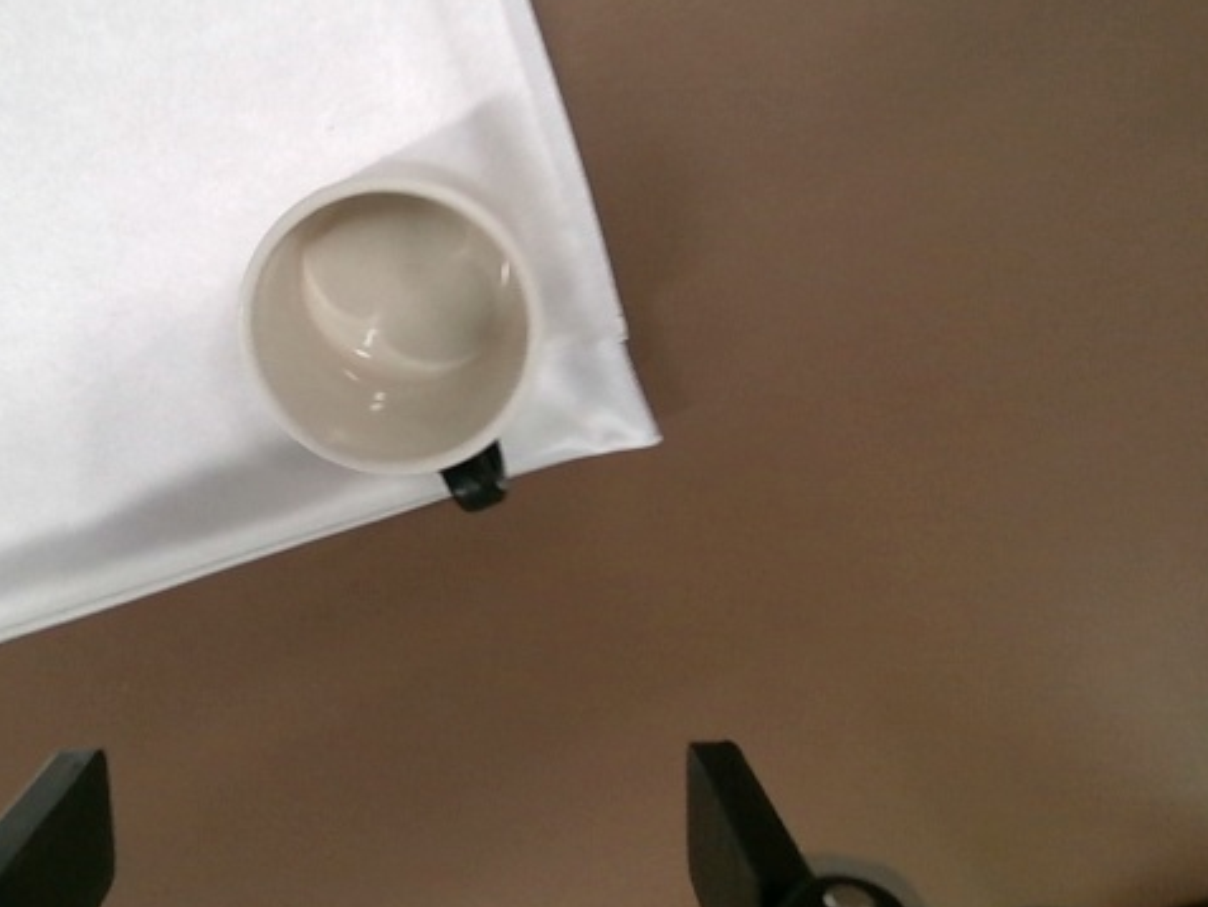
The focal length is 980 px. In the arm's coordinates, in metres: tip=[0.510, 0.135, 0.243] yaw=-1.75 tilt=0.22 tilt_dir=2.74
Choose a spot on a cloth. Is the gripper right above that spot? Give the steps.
Cloth: pixel (8, 59)
Spot straight below the gripper: (461, 359)
Gap right in the picture ~ -0.166 m
Gap up in the picture ~ 0.114 m
Picture right, in the arm's axes = (cos(yaw), sin(yaw)) = (cos(-1.75), sin(-1.75)) = (-0.178, -0.984)
Picture up, in the arm's axes = (-sin(yaw), cos(yaw)) = (0.984, -0.178)
Move = gap right * picture right + gap up * picture up = -0.166 * (-0.178, -0.984) + 0.114 * (0.984, -0.178) = (0.142, 0.143) m
Target = tip + move = (0.510, 0.135) + (0.142, 0.143) = (0.652, 0.278) m
Distance to move = sqrt(0.142**2 + 0.143**2) = 0.202 m
Lined up (within 0.02 m)? 0.202 >= 0.02, so no
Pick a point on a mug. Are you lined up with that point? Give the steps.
Mug: pixel (391, 300)
Spot straight below the gripper: (461, 359)
Gap right in the picture ~ -0.028 m
Gap up in the picture ~ 0.023 m
Picture right, in the arm's axes = (cos(yaw), sin(yaw)) = (cos(-1.75), sin(-1.75)) = (-0.178, -0.984)
Picture up, in the arm's axes = (-sin(yaw), cos(yaw)) = (0.984, -0.178)
Move = gap right * picture right + gap up * picture up = -0.028 * (-0.178, -0.984) + 0.023 * (0.984, -0.178) = (0.028, 0.023) m
Target = tip + move = (0.510, 0.135) + (0.028, 0.023) = (0.538, 0.158) m
Distance to move = sqrt(0.028**2 + 0.023**2) = 0.036 m
Lined up (within 0.02 m)? 0.036 >= 0.02, so no
